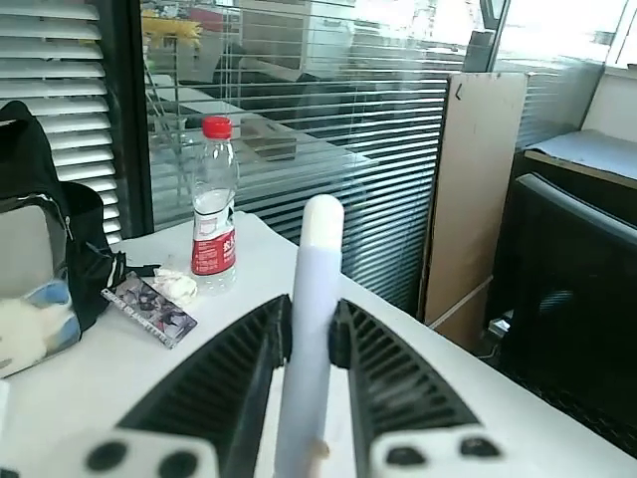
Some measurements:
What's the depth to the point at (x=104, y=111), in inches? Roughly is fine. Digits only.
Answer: 24
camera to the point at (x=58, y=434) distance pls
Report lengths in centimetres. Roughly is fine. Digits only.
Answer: 38
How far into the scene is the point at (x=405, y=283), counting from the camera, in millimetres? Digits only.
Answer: 1386
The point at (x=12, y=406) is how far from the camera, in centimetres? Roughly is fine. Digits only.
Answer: 40
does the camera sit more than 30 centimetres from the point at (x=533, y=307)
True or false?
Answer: true
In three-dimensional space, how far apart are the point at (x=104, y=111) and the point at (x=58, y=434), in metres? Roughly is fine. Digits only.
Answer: 0.41
